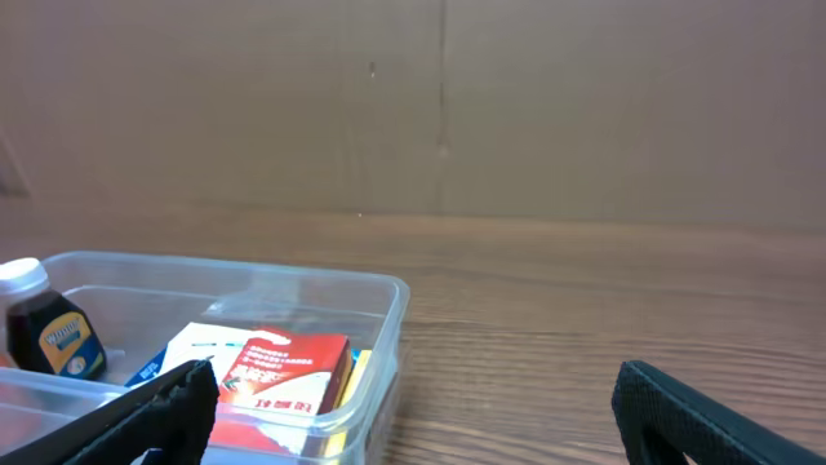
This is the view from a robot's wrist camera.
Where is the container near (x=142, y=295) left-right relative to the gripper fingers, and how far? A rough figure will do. 235 mm to the left
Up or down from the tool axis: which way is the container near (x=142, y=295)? down
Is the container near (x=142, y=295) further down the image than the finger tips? no
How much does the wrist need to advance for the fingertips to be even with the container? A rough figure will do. 233 mm
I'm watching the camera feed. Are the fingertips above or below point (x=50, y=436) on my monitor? above
